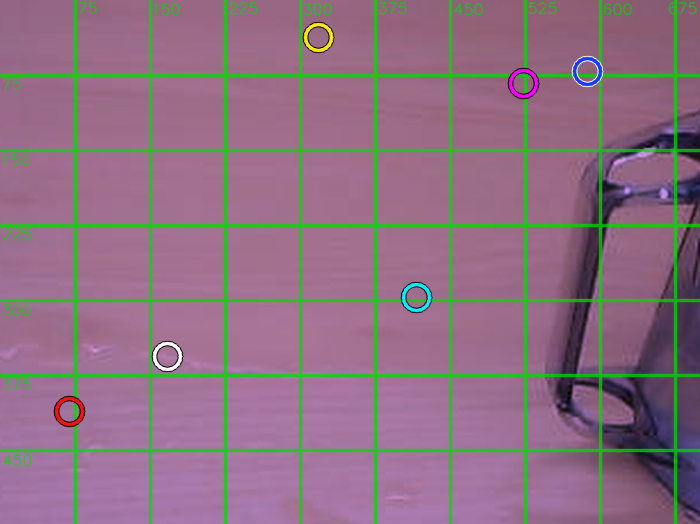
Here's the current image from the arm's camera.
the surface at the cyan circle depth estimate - 36.7 cm.
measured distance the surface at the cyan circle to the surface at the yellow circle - 23.3 cm.
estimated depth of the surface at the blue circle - 55.3 cm.
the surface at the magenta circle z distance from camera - 53.3 cm.
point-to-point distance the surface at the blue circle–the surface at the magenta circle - 4.2 cm.
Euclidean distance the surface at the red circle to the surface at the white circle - 3.8 cm.
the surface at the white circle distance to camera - 32.6 cm.
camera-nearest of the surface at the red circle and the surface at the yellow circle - The surface at the red circle.
